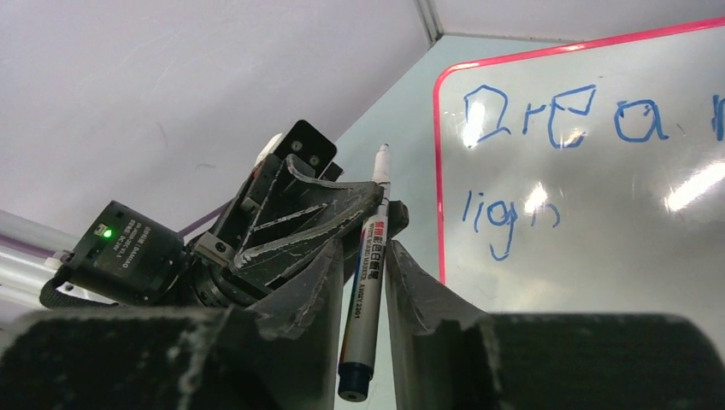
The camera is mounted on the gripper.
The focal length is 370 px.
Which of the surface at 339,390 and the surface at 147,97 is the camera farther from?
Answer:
The surface at 147,97.
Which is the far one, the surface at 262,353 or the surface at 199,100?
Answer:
The surface at 199,100.
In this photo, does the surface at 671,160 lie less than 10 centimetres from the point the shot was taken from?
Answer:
No.
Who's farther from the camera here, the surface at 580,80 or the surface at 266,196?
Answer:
The surface at 580,80.
